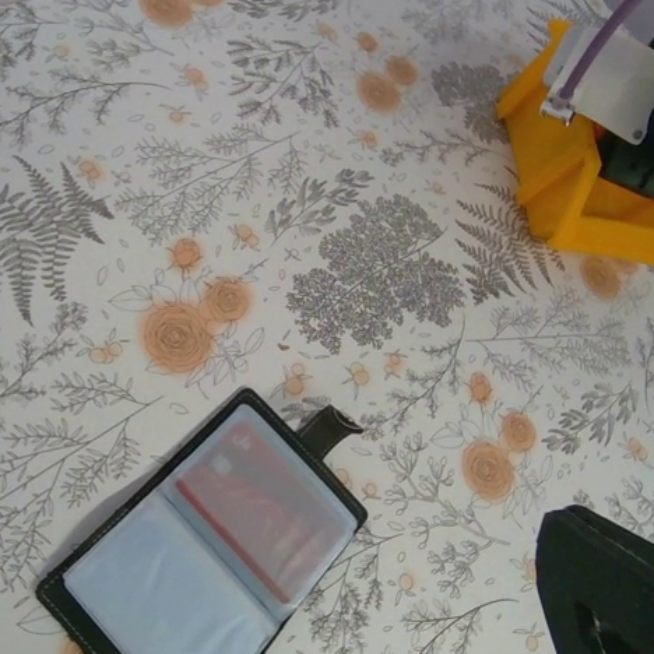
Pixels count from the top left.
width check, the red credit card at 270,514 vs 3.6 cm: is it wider yes
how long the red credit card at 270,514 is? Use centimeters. 8.7
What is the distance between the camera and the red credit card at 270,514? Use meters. 0.328
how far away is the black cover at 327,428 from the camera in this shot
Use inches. 14.2
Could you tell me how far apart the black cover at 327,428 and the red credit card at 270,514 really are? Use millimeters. 63
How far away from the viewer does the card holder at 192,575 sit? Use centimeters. 30.5
